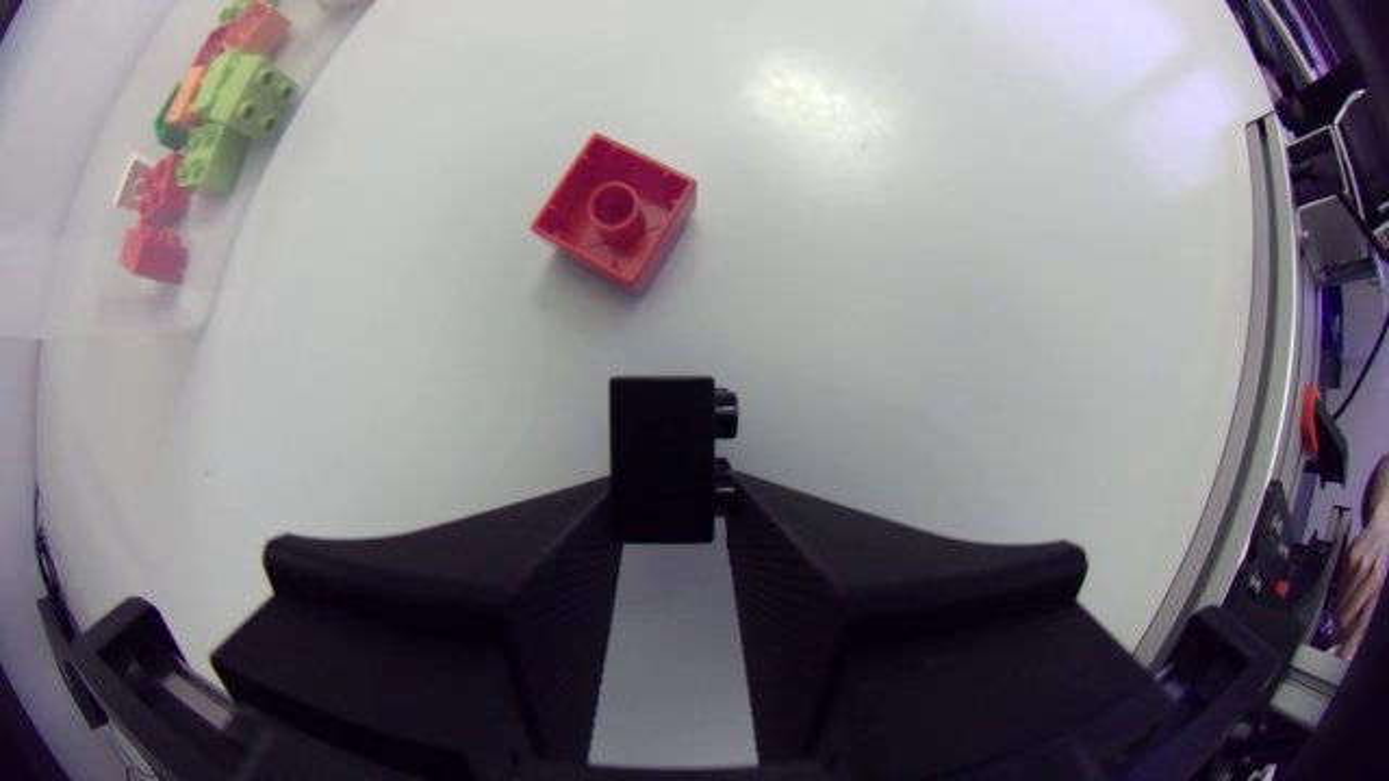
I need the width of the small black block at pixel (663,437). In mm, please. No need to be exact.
20 millimetres

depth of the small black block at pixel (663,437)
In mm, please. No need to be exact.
95 millimetres

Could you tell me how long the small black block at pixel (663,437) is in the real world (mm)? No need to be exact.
33 millimetres

